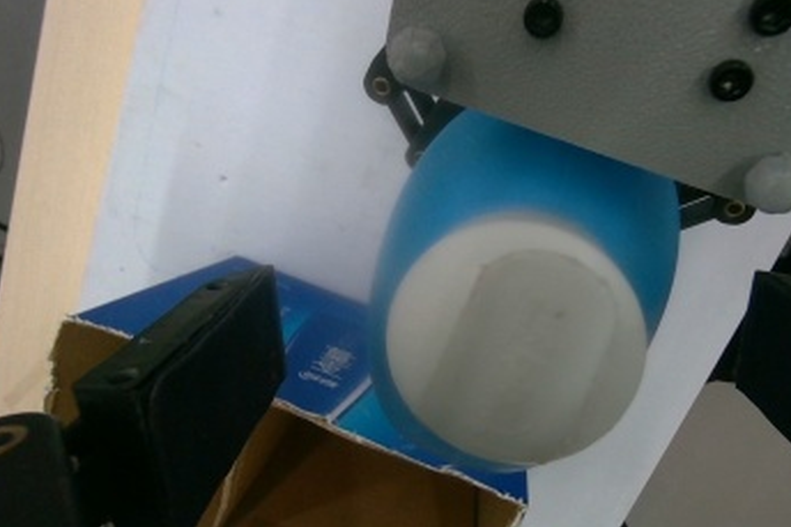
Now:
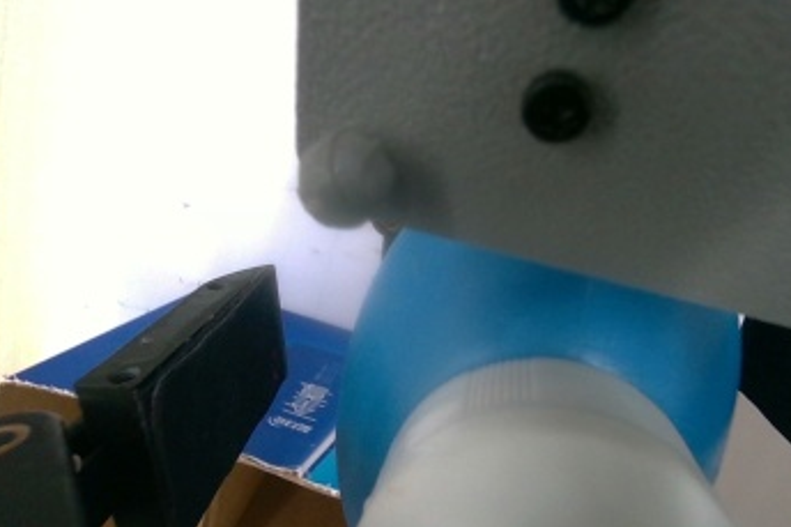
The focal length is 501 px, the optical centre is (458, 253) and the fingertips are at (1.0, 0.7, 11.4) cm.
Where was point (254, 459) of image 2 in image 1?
[287, 403]
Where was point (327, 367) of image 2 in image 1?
[349, 334]
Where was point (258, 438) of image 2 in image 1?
[290, 388]
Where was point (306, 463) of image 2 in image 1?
[335, 412]
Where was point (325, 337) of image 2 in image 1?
[344, 308]
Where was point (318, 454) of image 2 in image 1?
[347, 404]
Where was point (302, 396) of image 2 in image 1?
[327, 357]
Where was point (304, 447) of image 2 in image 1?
[332, 399]
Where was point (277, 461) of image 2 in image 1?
[308, 407]
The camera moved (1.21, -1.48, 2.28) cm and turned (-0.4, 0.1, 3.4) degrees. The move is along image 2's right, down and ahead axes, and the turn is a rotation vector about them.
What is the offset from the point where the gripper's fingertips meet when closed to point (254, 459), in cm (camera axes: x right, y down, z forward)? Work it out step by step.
In image 1: (287, 403)
Lens distortion: small
With the camera's turn undone = (287, 403) rotated by (0.4, -0.1, -3.4) degrees = (295, 409)
Disparity in y = 409 - 459 = -50 px
Pixels from centre = 409 - 253 = 156 px
Depth = (focal length * move down - pixels from centre * move ahead) / disparity = (501 * (-1.48) - 156 * 2.28) / (-50) = (-741.48 - 355.68) / (-50) = -1097.16 / (-50) = 21.9 cm
Right of the camera = (x - centre x) * depth / focal length = (254 - 458) * 21.9 / 501 = -8.9 cm
Down from the camera = (y - centre y) * depth / focal length = (459 - 253) * 21.9 / 501 = 9.0 cm
Offset = (right, down, depth) - fingertips = (-8.9, 9.0, 21.9) - (1.0, 0.7, 11.4) = (-9.9, 8.3, 10.5) cm
If I closed now, would that point be between the fingertips? no
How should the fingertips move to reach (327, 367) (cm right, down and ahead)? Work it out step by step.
In image 1: (349, 334)
Lens distortion: small
With the camera's turn undone = (349, 334) rotated by (0.4, -0.1, -3.4) degrees = (353, 337)
Disparity in y = 337 - 367 = -30 px
Pixels from centre = 337 - 253 = 84 px
Depth = (focal length * move down - pixels from centre * move ahead) / disparity = (501 * (-1.48) - 84 * 2.28) / (-30) = (-741.48 - 191.52) / (-30) = -933 / (-30) = 31.1 cm
Right of the camera = (x - centre x) * depth / focal length = (327 - 458) * 31.1 / 501 = -8.1 cm
Down from the camera = (y - centre y) * depth / focal length = (367 - 253) * 31.1 / 501 = 7.1 cm
Offset = (right, down, depth) - fingertips = (-8.1, 7.1, 31.1) - (1.0, 0.7, 11.4) = (-9.1, 6.4, 19.7) cm
If I closed now, would that point be between the fingertips? no
